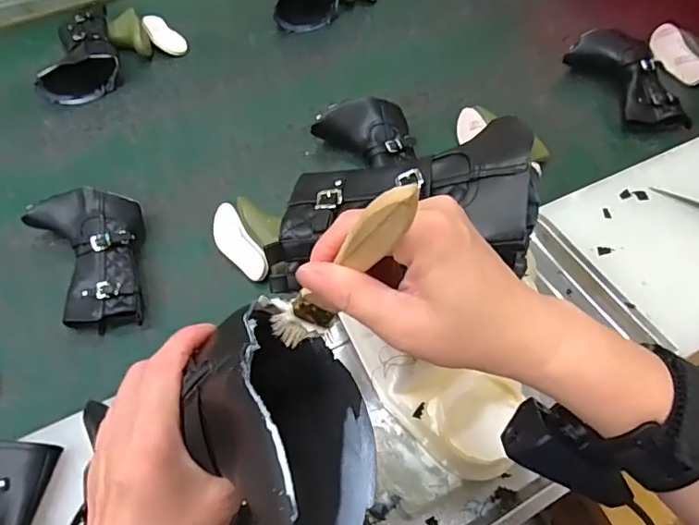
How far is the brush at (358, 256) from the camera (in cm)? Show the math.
Edge pixels: (273, 334), (419, 191)
Actual size across the line of sight ≈ 9.5 cm
Size in pixels = √((419 − 273)² + (334 − 191)²) = 204 px
Focal length ≈ 520 px
Distance from the camera = focal length × actual size ÷ size in pixels = 520 × 9.5 ÷ 204 = 24.2 cm
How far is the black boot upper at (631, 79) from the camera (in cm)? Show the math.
Edge pixels: (590, 30), (689, 127)
Actual size across the line of sight ≈ 22.7 cm
Size in pixels = √((689 − 590)² + (127 − 30)²) = 139 px
Distance from the camera = focal length × actual size ÷ size in pixels = 520 × 22.7 ÷ 139 = 84.9 cm
